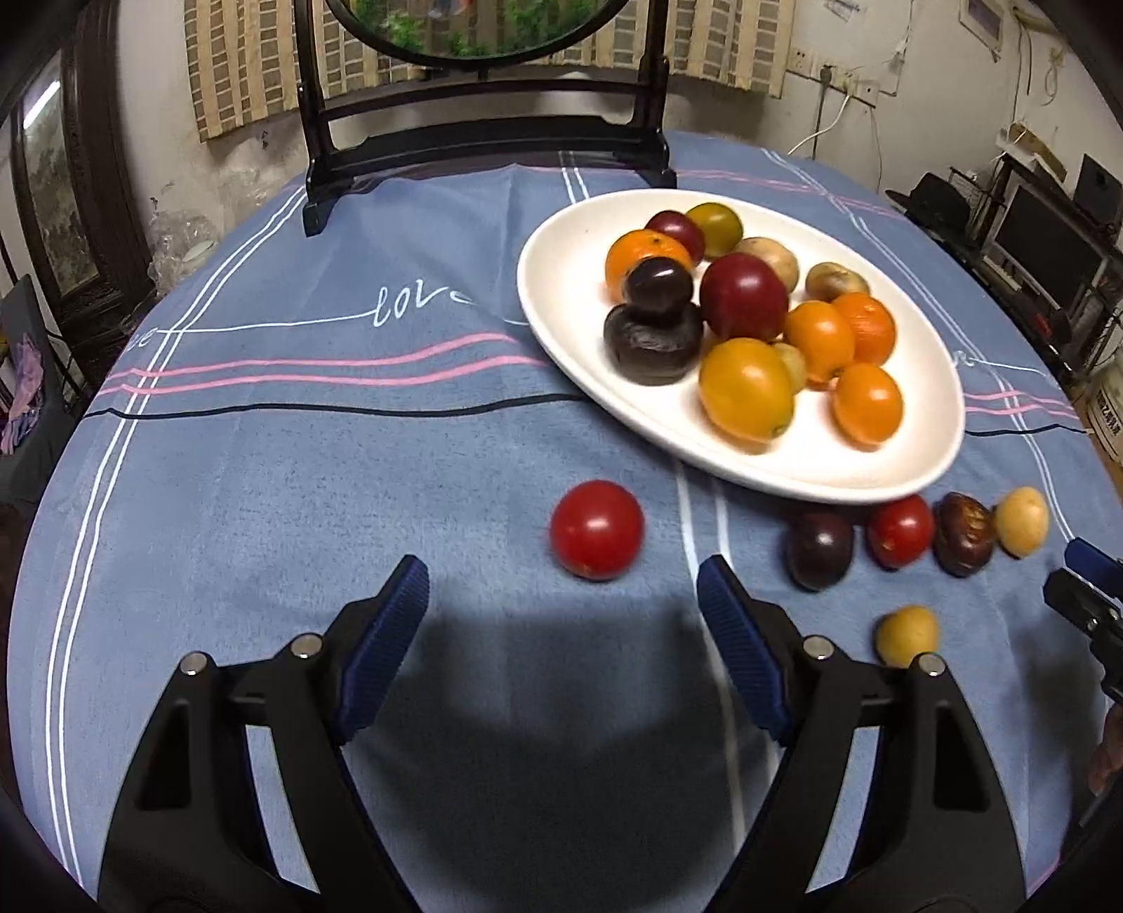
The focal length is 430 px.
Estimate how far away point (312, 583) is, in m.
0.130
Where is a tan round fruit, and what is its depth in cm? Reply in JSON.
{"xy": [910, 632], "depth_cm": 10.3}
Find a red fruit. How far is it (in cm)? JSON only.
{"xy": [742, 299], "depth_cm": 15.6}
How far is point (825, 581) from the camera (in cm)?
12.5
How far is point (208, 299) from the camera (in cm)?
23.0
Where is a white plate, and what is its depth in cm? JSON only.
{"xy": [563, 293], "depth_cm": 21.2}
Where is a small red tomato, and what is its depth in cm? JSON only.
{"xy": [598, 518], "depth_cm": 12.6}
